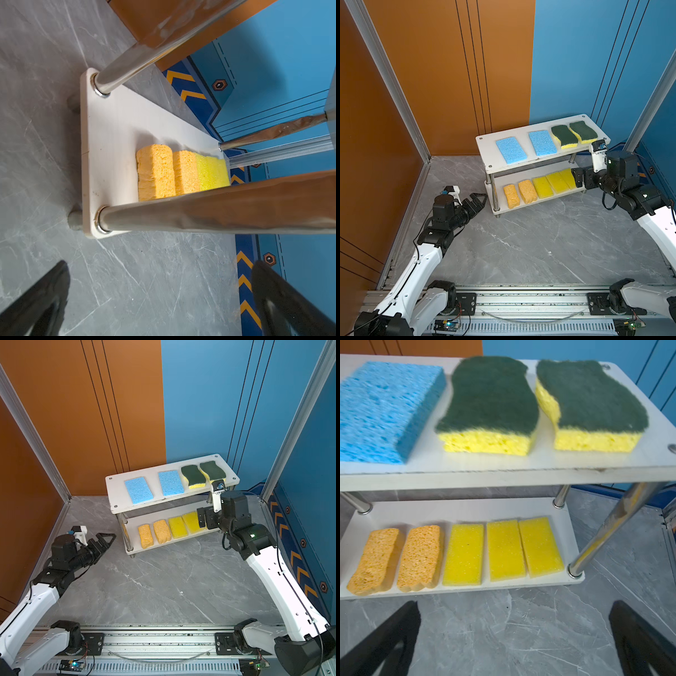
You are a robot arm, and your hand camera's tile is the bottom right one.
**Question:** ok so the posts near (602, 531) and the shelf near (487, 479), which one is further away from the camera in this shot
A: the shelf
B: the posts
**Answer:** B

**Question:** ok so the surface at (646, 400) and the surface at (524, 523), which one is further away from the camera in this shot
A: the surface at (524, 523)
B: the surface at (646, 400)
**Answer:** A

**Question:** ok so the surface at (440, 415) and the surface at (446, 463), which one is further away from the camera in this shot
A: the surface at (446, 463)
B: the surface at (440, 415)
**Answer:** B

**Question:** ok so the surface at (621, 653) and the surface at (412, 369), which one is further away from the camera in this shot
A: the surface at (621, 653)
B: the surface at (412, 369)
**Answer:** B

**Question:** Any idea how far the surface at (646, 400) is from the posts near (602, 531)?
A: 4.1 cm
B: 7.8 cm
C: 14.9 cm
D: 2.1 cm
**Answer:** C

